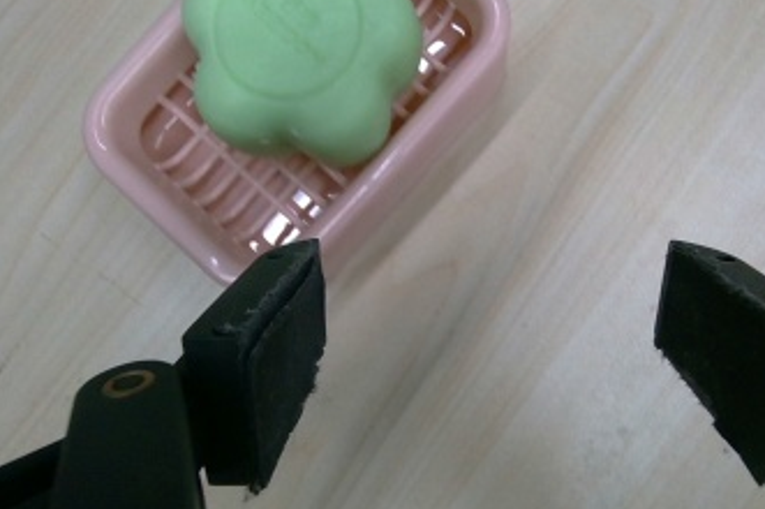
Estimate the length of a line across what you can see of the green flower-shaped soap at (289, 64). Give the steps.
Physical span ≈ 5.9 cm
Edge pixels: (197, 64), (419, 64)
Apparent span = 419 − 197 = 222 px
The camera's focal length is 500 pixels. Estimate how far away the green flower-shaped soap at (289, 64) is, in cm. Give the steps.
Depth = focal length × physical span / apparent span = 500 × 5.9 / 222 = 13.3 cm
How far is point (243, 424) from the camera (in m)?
0.068
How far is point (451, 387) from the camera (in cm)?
17.3
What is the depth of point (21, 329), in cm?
17.7
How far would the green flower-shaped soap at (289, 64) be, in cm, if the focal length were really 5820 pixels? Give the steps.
Depth = focal length × physical span / apparent span = 5820 × 5.9 / 222 = 154.7 cm
